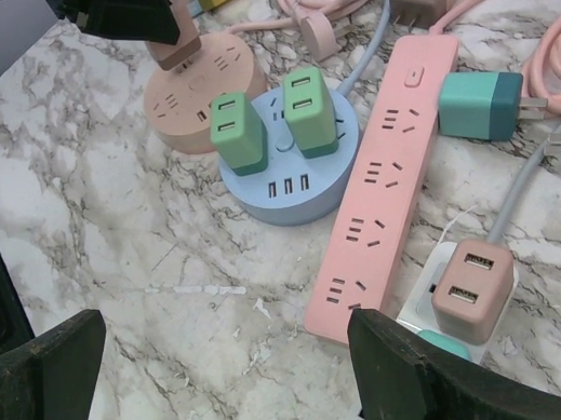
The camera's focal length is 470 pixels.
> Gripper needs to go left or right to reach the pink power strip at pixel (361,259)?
Right
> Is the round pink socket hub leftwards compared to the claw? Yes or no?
Yes
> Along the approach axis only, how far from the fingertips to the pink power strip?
106 mm
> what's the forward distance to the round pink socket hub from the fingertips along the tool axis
299 mm
